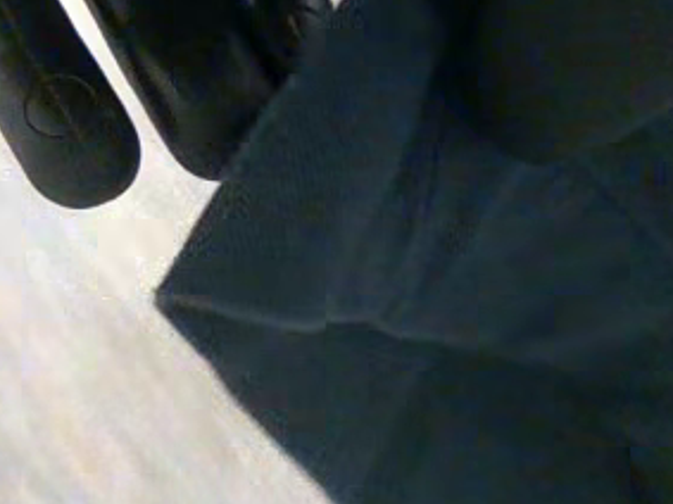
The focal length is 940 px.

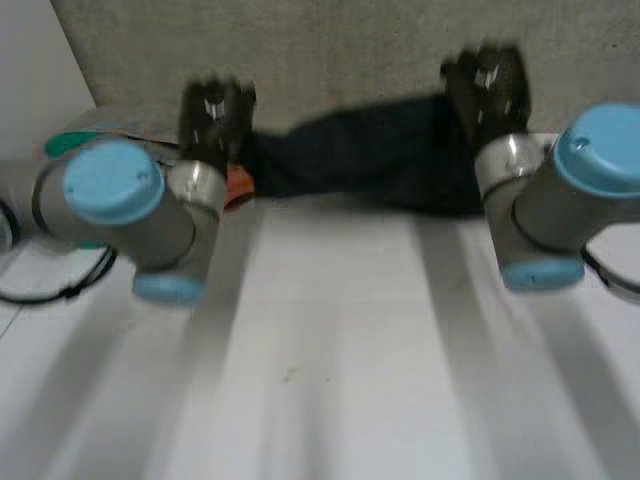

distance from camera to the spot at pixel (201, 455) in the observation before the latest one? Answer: about 53 cm
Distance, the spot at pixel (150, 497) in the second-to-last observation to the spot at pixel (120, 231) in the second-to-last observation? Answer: about 15 cm
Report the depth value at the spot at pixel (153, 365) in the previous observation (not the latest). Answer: about 53 cm
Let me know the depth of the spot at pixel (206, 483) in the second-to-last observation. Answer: about 52 cm
